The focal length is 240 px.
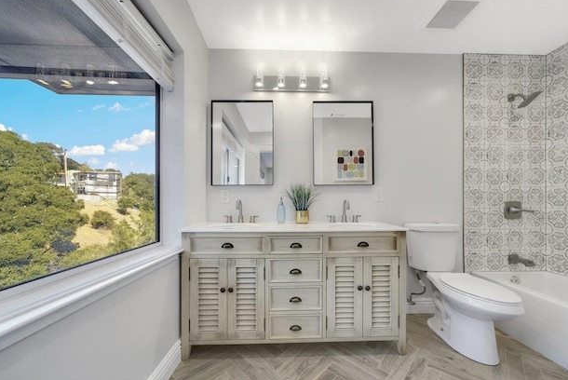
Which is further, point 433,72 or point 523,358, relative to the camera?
point 433,72

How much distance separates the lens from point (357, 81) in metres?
2.23

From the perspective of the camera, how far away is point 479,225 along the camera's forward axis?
2281 millimetres

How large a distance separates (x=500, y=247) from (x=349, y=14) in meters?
2.42

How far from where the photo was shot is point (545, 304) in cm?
171

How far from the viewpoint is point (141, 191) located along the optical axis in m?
1.43

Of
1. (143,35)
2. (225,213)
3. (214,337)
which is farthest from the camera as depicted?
(225,213)

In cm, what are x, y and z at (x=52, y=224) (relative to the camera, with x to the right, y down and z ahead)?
(-83, 13, 86)

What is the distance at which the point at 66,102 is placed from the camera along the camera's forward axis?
36.7 inches

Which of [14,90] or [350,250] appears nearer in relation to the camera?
[14,90]

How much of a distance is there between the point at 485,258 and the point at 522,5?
2.02 m

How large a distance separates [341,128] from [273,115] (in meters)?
0.62

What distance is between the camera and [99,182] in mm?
1094

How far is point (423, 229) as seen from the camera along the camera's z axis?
6.74 ft

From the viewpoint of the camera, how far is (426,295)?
2263 millimetres

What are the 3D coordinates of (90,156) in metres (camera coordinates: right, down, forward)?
(-0.85, -0.14, 1.04)

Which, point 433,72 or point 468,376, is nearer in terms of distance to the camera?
point 468,376

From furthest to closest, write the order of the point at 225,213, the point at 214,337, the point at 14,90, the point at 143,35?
1. the point at 225,213
2. the point at 214,337
3. the point at 143,35
4. the point at 14,90

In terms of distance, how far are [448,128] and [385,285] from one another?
159cm

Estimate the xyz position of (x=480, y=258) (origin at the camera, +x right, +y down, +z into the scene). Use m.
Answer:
(1.80, 0.63, 2.28)

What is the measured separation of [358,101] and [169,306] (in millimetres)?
2166

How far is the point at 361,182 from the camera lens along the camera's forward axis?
2195 millimetres

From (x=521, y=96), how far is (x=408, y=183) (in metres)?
1.30
